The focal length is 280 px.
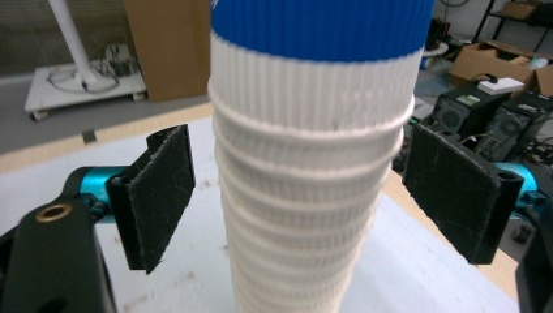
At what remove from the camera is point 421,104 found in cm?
173.6

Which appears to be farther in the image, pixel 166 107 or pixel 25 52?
pixel 25 52

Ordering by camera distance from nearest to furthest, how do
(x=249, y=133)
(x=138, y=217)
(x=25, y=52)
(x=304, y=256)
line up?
(x=138, y=217), (x=249, y=133), (x=304, y=256), (x=25, y=52)

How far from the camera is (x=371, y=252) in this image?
0.353 metres

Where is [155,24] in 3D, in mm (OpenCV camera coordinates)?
(-699, -768, 1639)

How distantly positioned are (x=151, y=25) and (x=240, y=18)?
1850 millimetres

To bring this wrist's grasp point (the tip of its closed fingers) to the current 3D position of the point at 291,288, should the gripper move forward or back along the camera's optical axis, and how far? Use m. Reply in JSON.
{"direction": "forward", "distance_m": 0.033}

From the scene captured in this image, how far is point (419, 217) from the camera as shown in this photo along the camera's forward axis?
0.401 metres

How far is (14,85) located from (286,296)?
9.057 ft

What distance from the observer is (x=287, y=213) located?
0.115m

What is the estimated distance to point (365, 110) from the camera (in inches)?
3.64

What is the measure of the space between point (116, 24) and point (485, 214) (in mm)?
2589

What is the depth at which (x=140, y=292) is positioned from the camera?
1.003 ft

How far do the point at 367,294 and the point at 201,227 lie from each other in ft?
0.711

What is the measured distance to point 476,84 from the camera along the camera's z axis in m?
1.495

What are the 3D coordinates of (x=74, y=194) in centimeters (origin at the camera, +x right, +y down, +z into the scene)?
(-5.5, 1.1, 7.7)

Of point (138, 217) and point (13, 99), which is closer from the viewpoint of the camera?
point (138, 217)

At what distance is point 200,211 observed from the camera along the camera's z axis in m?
0.394

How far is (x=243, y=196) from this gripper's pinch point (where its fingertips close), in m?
0.027

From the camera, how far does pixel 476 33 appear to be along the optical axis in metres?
2.631

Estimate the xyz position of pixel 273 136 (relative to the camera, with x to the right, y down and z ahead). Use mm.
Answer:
(-1, -7, 96)

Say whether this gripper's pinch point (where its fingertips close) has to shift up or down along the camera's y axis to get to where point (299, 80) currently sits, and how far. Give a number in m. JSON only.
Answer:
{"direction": "up", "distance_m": 0.029}

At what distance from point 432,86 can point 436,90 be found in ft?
0.252

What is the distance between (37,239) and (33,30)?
8.947ft

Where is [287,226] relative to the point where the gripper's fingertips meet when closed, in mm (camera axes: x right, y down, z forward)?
(-4, 23, 8)

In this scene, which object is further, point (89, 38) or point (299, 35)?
point (89, 38)

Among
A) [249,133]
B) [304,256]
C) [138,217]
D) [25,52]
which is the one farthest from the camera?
[25,52]
